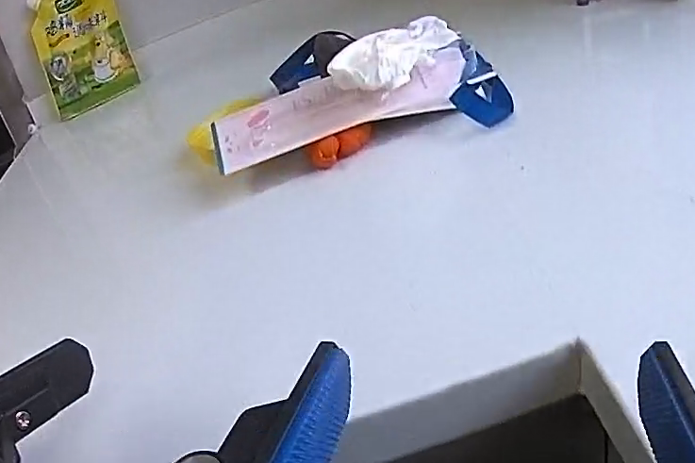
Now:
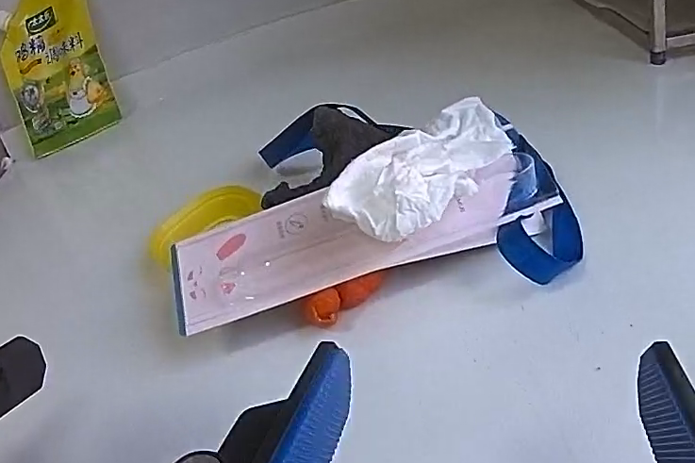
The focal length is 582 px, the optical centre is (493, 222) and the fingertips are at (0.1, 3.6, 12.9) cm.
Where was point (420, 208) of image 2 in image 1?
[395, 64]
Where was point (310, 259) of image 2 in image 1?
[317, 118]
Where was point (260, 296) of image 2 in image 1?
[280, 144]
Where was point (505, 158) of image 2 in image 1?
[455, 45]
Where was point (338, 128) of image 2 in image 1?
[333, 47]
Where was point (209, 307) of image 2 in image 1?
[242, 156]
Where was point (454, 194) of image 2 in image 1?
[418, 61]
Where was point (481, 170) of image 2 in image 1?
[438, 50]
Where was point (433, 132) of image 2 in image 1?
[403, 31]
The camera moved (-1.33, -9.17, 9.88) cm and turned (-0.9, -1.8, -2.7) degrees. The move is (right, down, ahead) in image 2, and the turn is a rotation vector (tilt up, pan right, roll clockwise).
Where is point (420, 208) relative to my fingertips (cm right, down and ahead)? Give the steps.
In image 1: (395, 64)
Lens distortion: small
Without the rotation = (395, 64) rotated by (0.9, 1.8, 2.7) degrees = (421, 51)
Shift in y = 51 - 208 = -157 px
Pixels from centre = 51 - 222 = -171 px
Depth = (focal length * move down - pixels from centre * move ahead) / shift = (582 * (-9.17) - (-171) * 9.88) / (-157) = (-5336.94 - (-1689.48)) / (-157) = -3647.46 / (-157) = 23.2 cm
Right of the camera = (x - centre x) * depth / focal length = (420 - 493) * 23.2 / 582 = -2.9 cm
Down from the camera = (y - centre y) * depth / focal length = (208 - 222) * 23.2 / 582 = -0.6 cm
Offset = (right, down, depth) - fingertips = (-2.9, -0.6, 23.2) - (0.1, 3.6, 12.9) = (-3.0, -4.2, 10.3) cm
Would the fingertips close on that exact spot? no
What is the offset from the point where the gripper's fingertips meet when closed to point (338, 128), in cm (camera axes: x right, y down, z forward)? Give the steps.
In image 1: (333, 47)
Lens distortion: too large to triangulate
Depth ≈ 30.5 cm
Right of the camera ≈ -8.4 cm
Down from the camera ≈ -5.1 cm
Offset = (right, down, depth) - fingertips = (-8.4, -5.1, 30.5) - (0.1, 3.6, 12.9) = (-8.5, -8.7, 17.6) cm
Would the fingertips close on that exact spot? no
